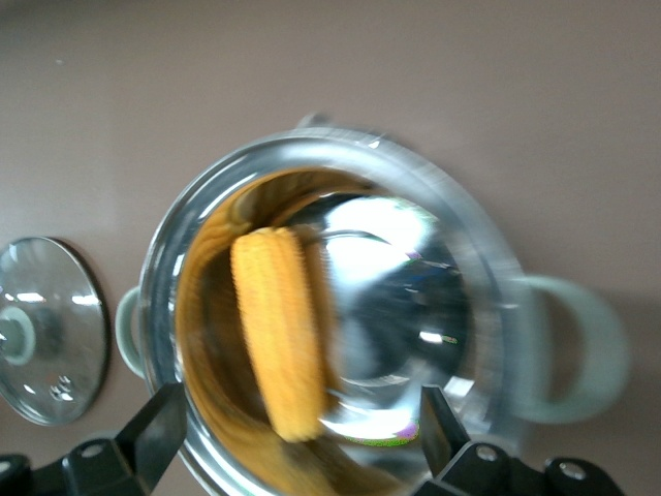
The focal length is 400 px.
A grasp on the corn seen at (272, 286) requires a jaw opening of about 50 mm.
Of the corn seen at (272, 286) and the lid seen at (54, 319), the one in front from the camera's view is the corn.
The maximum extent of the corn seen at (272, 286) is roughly 152 mm.
